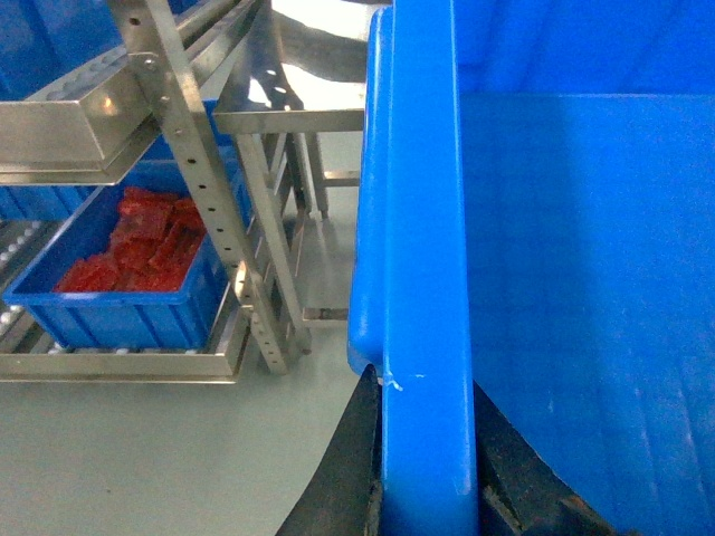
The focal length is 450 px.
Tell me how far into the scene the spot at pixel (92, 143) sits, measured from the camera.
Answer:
The camera is 50.2 centimetres from the spot at pixel (92, 143).
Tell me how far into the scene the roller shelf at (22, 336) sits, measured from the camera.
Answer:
The camera is 96.1 centimetres from the roller shelf at (22, 336).
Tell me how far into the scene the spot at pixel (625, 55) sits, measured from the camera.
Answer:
The camera is 27.7 centimetres from the spot at pixel (625, 55).
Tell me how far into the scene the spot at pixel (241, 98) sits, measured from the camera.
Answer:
The camera is 71.6 centimetres from the spot at pixel (241, 98).
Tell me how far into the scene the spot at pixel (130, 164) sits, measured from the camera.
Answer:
The camera is 56.0 centimetres from the spot at pixel (130, 164).
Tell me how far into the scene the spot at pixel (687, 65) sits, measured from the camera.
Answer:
The camera is 28.1 centimetres from the spot at pixel (687, 65).
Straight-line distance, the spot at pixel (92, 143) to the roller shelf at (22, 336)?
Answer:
Roughly 68.7 centimetres.
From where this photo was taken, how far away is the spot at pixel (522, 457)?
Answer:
Close to 6.9 centimetres.
